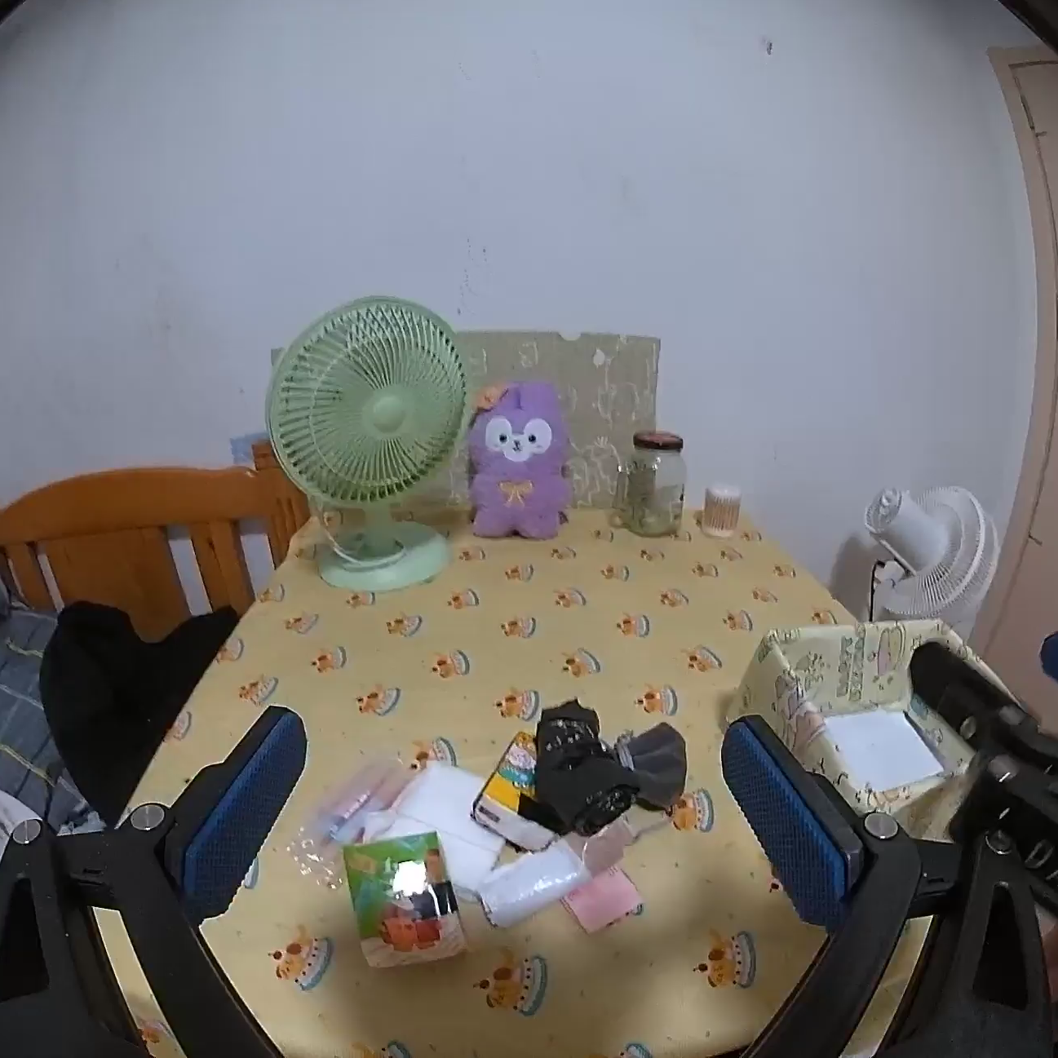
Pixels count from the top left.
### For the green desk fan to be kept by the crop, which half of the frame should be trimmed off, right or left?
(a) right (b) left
a

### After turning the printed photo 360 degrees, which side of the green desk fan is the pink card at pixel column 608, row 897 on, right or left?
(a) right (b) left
a

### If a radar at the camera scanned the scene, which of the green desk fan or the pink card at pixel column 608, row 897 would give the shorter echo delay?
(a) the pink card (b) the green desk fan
a

